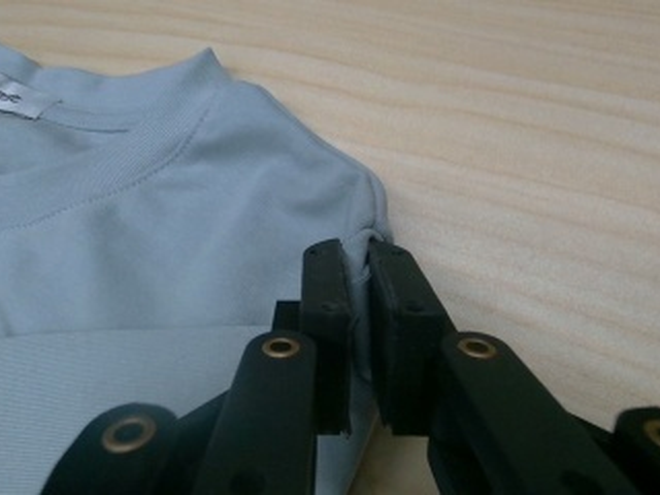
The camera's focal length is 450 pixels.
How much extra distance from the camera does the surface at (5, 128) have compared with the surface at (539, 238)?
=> approximately 3.4 cm
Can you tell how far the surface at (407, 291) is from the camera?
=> approximately 7.9 cm
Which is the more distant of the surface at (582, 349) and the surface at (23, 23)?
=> the surface at (23, 23)
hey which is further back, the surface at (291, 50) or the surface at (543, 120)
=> the surface at (291, 50)
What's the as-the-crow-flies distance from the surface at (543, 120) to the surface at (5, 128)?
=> approximately 18.3 cm
